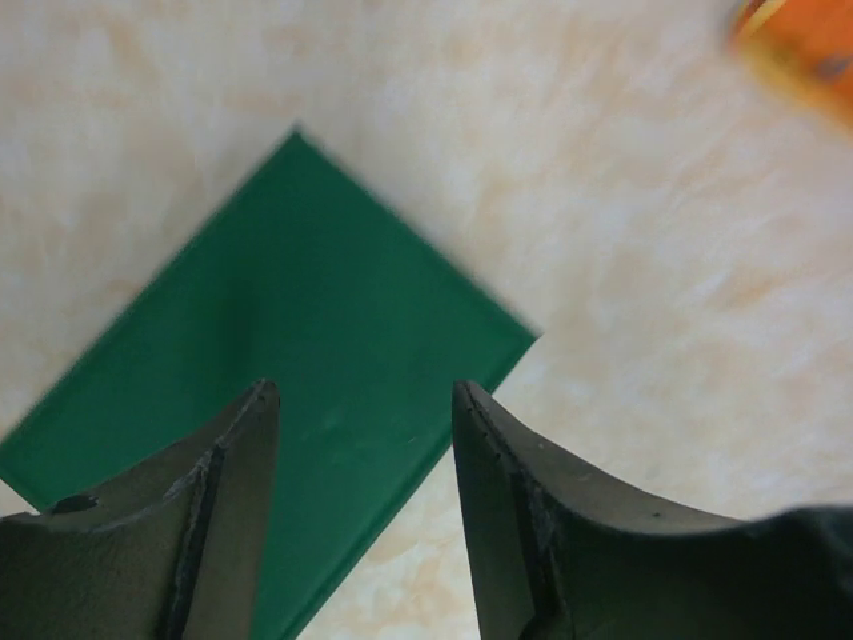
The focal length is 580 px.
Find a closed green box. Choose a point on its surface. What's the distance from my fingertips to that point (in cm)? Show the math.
Where the fingertips would meet: at (364, 395), depth ≈ 14.9 cm
Closed green box: at (321, 306), depth ≈ 29.8 cm
Ahead = object depth − fingertip depth = 29.8 − 14.9 = 14.9 cm
Right of the fingertips ≈ -2.2 cm
Down from the fingertips ≈ -2.7 cm
Distance = √(ahead² + right² + down²) = √(14.9² + (-2.2)² + (-2.7)²) = 15.3 cm
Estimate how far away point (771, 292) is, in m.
0.42
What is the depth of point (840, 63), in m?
0.41
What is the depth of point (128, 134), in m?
0.39
